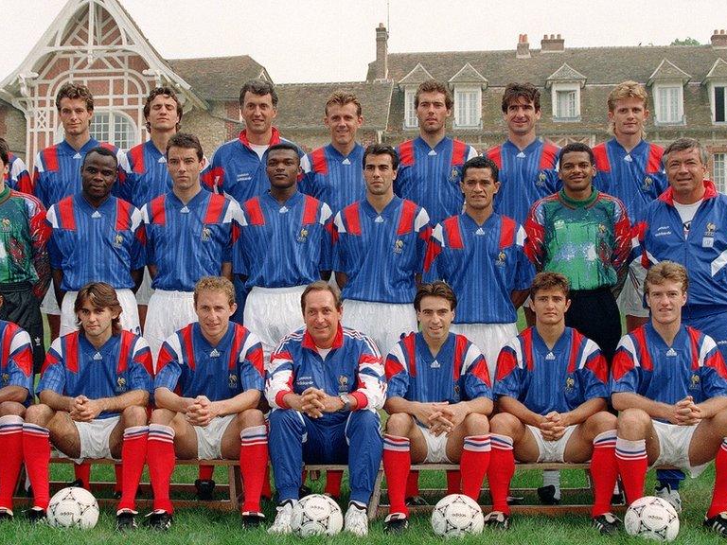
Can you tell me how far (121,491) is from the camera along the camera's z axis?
5221 mm

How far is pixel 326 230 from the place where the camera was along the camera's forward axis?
6.07 metres

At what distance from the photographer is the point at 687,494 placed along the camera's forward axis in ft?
19.7

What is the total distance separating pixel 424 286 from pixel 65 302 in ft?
8.23

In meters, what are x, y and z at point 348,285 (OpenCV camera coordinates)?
(-0.10, 0.09, 5.96)

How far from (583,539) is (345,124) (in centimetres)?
343

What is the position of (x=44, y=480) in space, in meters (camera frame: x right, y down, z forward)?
(-1.83, 1.20, 4.81)

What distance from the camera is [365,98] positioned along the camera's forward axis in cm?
2756

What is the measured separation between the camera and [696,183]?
5652 mm

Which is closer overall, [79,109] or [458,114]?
[79,109]

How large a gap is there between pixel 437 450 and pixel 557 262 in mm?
1560

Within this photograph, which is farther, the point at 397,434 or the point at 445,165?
the point at 445,165

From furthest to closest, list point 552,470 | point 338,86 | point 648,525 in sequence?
1. point 338,86
2. point 552,470
3. point 648,525

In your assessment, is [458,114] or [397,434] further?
[458,114]

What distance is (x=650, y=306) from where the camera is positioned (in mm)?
5253

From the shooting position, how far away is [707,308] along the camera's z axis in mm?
5592

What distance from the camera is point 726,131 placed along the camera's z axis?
28084mm

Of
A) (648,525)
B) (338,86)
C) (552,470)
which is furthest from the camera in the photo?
(338,86)

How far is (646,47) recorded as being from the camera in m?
31.7

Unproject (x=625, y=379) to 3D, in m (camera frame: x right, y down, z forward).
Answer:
(1.55, 0.64, 5.16)

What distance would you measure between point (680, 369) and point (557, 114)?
965 inches

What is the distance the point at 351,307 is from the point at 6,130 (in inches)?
891

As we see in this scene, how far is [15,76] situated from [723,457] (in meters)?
22.5
